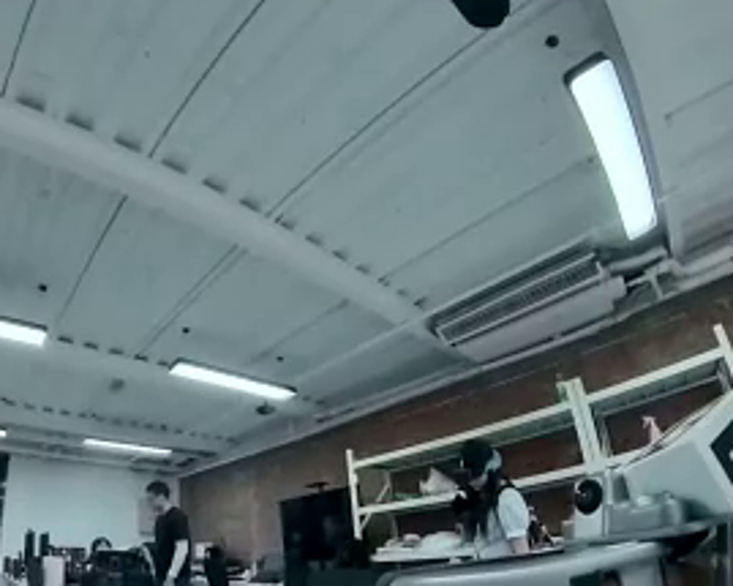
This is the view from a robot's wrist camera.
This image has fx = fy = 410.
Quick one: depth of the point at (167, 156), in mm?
1863 millimetres
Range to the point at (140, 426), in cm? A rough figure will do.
453 centimetres
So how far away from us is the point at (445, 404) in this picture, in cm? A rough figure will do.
389 centimetres
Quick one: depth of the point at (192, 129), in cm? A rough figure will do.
179 centimetres
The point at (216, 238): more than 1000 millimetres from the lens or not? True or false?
true
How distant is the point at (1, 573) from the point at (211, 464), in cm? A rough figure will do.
330 centimetres
